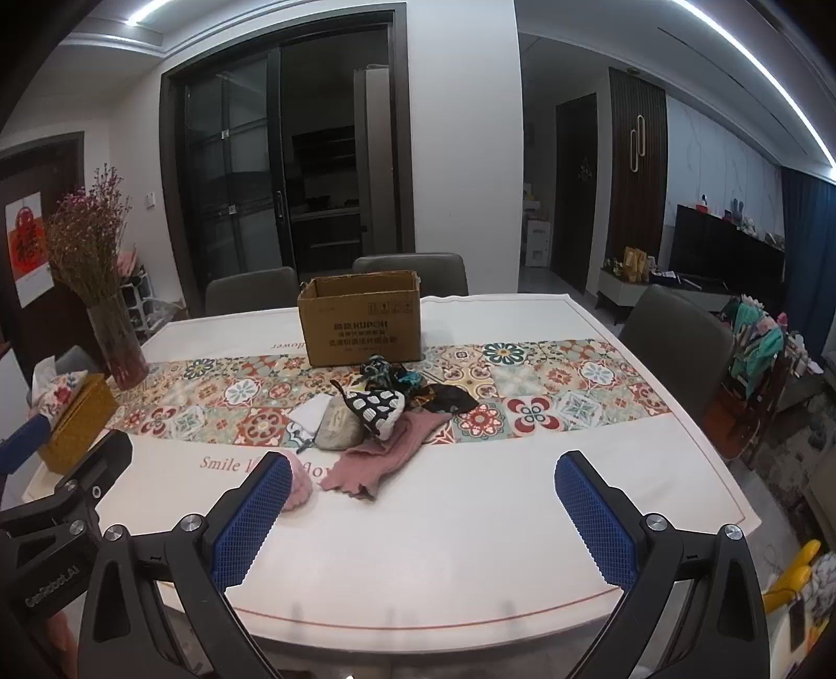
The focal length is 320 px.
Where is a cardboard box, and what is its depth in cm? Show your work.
Location: (355, 317)
Edge pixels: (301, 322), (419, 315)
Apparent span = √((419 − 301)² + (322 − 315)²) = 118 px
True span ≈ 23.1 cm
Depth = focal length × true span / apparent span = 320 × 23.1 / 118 = 62.6 cm
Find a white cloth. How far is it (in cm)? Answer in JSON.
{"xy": [309, 416], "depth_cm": 51.7}
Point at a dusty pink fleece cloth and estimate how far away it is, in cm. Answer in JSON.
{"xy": [358, 472], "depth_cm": 42.0}
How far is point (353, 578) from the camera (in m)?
0.293
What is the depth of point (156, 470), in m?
0.393
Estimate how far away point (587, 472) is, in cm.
9.1
